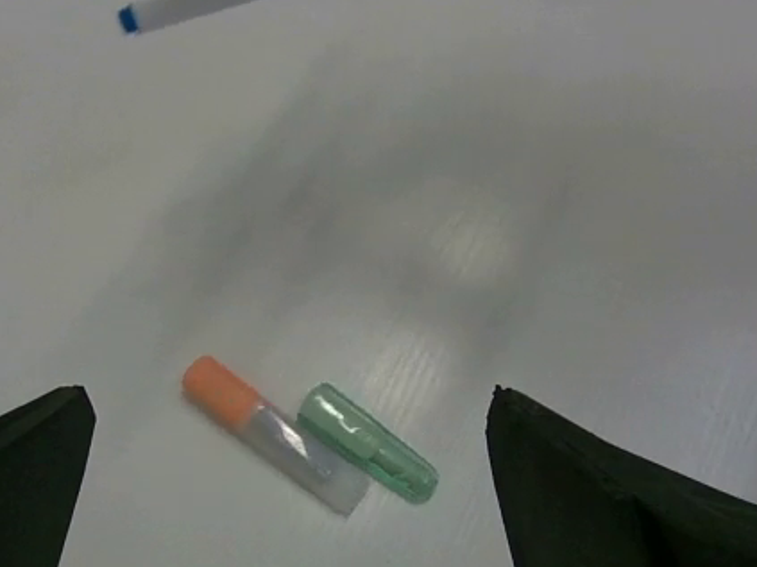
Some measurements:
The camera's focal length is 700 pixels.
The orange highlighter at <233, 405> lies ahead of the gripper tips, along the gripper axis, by 5.2 inches.
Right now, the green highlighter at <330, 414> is 9.4 inches from the gripper tips.
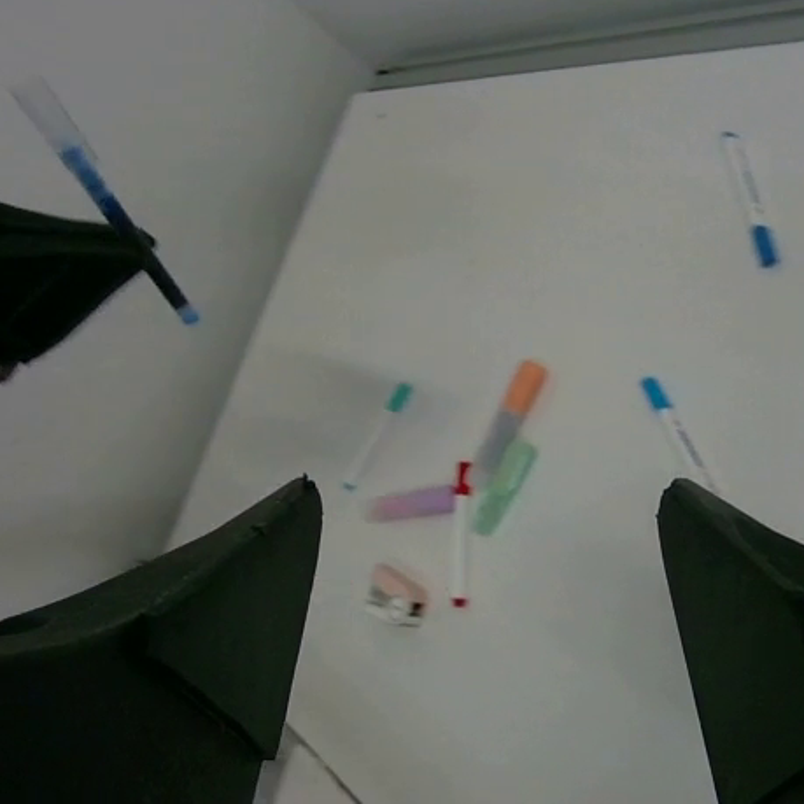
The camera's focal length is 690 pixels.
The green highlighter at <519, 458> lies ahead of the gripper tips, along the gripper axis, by 9.8 inches.
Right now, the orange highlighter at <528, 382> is 17.0 inches from the gripper tips.
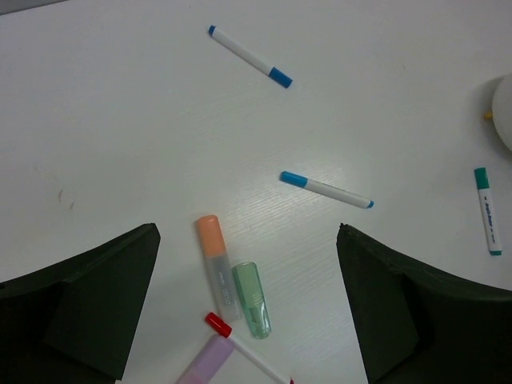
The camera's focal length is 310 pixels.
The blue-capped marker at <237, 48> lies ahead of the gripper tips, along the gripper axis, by 12.4 inches.
